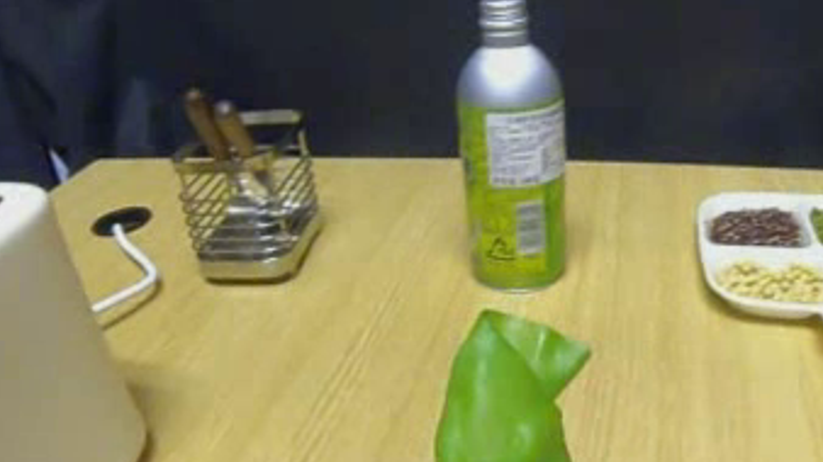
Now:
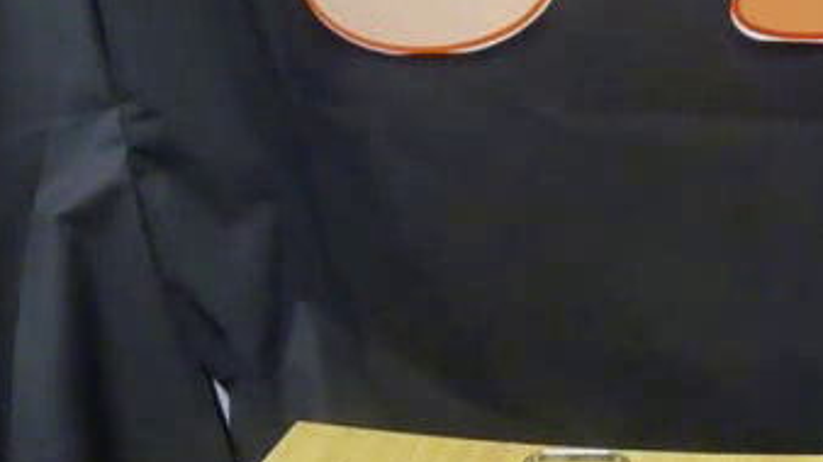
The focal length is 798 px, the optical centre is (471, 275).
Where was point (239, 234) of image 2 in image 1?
[72, 18]
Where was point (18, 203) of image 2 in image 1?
out of view
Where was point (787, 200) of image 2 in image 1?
out of view
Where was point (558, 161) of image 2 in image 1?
out of view
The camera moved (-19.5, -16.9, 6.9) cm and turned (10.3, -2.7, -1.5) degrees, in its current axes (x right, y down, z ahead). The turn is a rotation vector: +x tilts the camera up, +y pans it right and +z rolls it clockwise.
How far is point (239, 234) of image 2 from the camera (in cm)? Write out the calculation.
In image 1: (72, 18)
Lens distortion: too large to triangulate
Estimated depth: about 87.1 cm
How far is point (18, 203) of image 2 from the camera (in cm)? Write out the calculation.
In image 1: out of view, so can't triangulate
Estimated depth: about 68.0 cm
